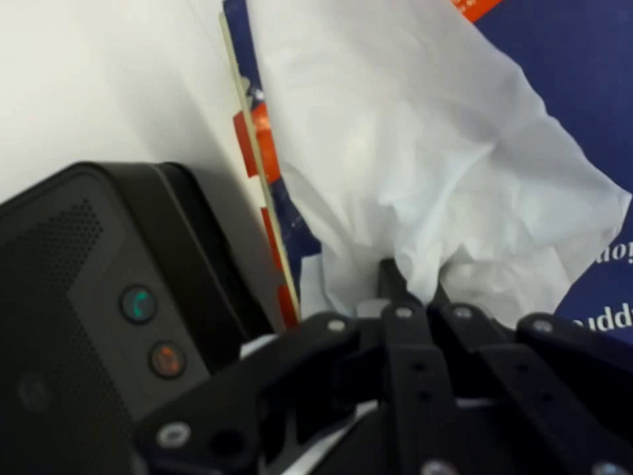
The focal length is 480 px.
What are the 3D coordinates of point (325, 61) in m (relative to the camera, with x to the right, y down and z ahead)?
(0.003, -0.057, 0.156)

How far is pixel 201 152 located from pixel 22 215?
0.266ft

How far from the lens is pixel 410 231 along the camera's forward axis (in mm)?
146

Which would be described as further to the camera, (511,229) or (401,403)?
(511,229)

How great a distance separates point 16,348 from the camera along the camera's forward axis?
168 mm

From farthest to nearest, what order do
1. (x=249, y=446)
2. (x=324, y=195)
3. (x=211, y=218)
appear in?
1. (x=211, y=218)
2. (x=324, y=195)
3. (x=249, y=446)

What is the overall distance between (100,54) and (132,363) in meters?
0.14

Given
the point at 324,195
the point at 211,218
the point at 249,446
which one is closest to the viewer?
the point at 249,446

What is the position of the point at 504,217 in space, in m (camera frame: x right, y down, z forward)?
(0.059, -0.006, 0.151)

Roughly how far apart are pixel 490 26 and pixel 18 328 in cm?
19.4

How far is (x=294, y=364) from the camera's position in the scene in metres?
0.10

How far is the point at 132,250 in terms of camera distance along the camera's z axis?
15.9 centimetres

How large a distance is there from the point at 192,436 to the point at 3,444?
0.13 meters

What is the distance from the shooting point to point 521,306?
15.5 centimetres

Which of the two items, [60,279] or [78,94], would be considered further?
[78,94]

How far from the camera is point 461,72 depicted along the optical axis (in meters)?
0.16

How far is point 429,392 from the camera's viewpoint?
0.09 metres

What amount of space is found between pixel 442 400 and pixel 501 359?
0.066 ft

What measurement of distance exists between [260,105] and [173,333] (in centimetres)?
8.8

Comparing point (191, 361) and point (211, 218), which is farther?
point (211, 218)

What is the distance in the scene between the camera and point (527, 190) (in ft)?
0.50

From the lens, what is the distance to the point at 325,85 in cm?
15.5

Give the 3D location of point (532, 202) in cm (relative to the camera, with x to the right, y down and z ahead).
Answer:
(6.8, -1.1, 15.2)
